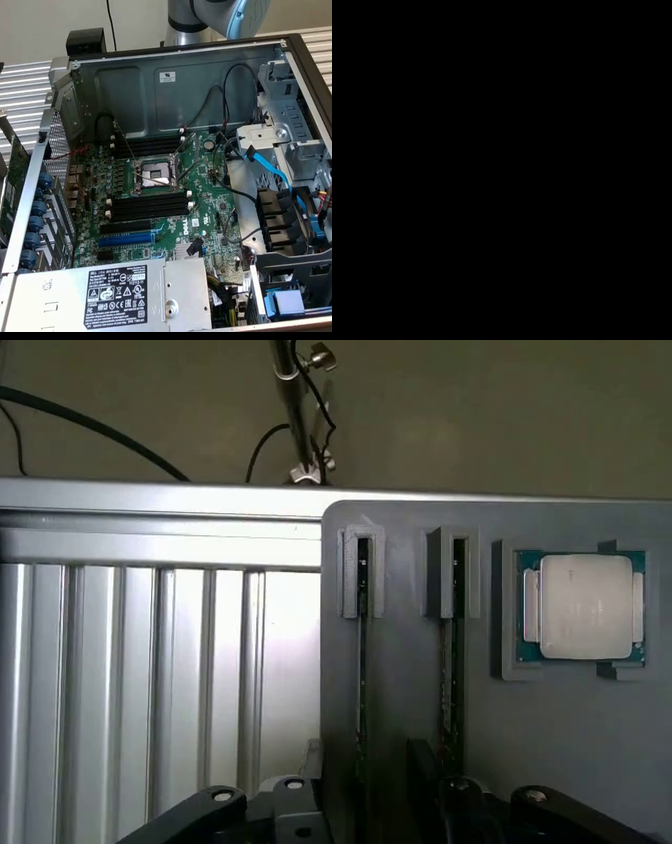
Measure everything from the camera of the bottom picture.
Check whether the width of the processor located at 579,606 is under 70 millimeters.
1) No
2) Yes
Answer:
2
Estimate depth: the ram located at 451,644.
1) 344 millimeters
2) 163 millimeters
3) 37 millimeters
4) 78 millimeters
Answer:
2
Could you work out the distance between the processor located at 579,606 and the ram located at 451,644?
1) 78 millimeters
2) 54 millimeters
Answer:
2
